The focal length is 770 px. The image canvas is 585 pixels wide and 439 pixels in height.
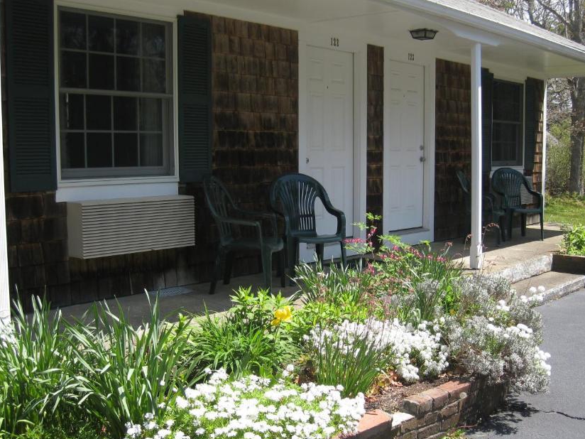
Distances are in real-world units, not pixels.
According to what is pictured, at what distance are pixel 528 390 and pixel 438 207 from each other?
18.6ft

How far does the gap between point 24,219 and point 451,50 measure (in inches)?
231

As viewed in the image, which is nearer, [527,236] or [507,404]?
[507,404]

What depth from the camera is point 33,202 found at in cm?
558

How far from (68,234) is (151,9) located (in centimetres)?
193

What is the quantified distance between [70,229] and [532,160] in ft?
27.4

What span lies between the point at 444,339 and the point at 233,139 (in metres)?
3.23

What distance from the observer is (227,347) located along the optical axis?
12.5ft

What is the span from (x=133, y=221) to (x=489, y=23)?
379cm

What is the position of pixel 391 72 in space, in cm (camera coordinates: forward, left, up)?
(876, -113, 167)

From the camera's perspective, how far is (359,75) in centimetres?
831

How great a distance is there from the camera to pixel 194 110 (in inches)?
259

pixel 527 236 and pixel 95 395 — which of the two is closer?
pixel 95 395

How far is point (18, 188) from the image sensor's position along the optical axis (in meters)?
5.45

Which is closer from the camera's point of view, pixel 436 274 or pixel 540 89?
pixel 436 274

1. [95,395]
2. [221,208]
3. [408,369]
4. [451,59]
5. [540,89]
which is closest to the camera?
[95,395]

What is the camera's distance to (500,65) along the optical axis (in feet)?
35.8

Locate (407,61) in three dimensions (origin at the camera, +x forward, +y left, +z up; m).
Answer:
(9.01, -1.35, 1.85)

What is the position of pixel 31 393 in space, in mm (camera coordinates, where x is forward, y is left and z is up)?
(3176, 1073, -717)

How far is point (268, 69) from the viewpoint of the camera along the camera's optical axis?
23.8ft

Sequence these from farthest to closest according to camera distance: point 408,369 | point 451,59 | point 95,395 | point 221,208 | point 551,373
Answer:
point 451,59
point 221,208
point 551,373
point 408,369
point 95,395

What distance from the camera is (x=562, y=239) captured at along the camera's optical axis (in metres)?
9.28

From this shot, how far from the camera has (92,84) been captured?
19.7 ft
